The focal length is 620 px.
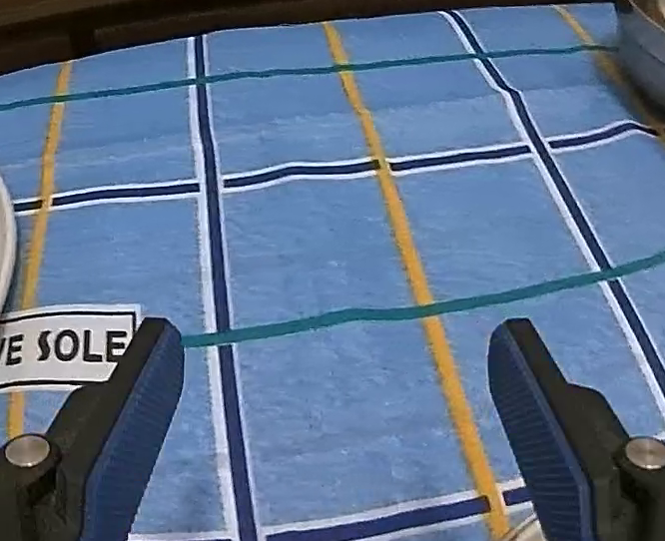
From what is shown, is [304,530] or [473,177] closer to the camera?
[304,530]

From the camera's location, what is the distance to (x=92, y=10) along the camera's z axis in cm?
34.6

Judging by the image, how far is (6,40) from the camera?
345mm

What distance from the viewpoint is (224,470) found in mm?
197

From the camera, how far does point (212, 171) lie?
0.276 m

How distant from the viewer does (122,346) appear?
22.4 cm

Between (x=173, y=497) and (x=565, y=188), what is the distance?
211mm

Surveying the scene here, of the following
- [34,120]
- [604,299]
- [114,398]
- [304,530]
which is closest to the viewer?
[114,398]

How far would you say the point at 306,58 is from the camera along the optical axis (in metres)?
0.326

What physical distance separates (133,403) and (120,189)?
196 mm

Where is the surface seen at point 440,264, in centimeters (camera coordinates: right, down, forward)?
(4.4, -0.2, 24.6)

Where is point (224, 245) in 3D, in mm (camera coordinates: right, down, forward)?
(-45, -10, 252)

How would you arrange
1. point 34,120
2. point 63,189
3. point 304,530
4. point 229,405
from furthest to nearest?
1. point 34,120
2. point 63,189
3. point 229,405
4. point 304,530

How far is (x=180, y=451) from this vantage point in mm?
200

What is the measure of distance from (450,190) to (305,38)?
0.453 feet

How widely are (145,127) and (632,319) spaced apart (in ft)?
0.801

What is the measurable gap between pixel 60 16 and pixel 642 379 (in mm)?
381

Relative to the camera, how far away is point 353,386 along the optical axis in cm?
21.5

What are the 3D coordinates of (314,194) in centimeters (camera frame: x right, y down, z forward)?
(-0.8, -3.3, 26.7)

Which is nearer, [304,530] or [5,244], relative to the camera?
[304,530]

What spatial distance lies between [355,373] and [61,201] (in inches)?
6.16

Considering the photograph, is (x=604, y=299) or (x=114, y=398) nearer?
(x=114, y=398)

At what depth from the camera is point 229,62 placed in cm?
32.4
